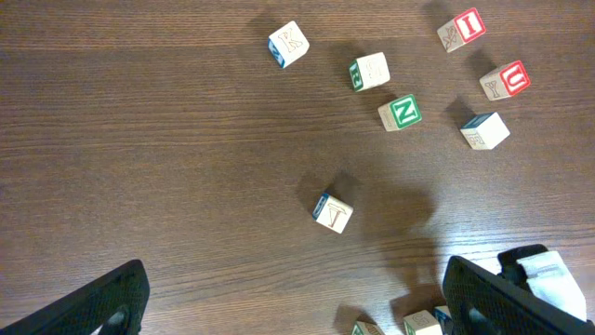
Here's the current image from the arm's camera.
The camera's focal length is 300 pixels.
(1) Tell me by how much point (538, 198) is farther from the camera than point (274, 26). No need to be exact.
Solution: Approximately 0.05 m.
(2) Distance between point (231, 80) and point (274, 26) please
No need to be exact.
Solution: Approximately 0.08 m.
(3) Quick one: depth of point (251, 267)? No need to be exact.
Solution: Approximately 0.34 m.
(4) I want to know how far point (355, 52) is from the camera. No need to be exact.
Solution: Approximately 0.34 m.
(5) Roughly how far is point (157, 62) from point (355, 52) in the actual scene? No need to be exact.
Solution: Approximately 0.22 m.
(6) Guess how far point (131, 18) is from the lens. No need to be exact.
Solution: Approximately 0.31 m.
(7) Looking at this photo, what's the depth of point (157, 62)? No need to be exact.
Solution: Approximately 0.31 m.
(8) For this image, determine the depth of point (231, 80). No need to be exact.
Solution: Approximately 0.33 m.
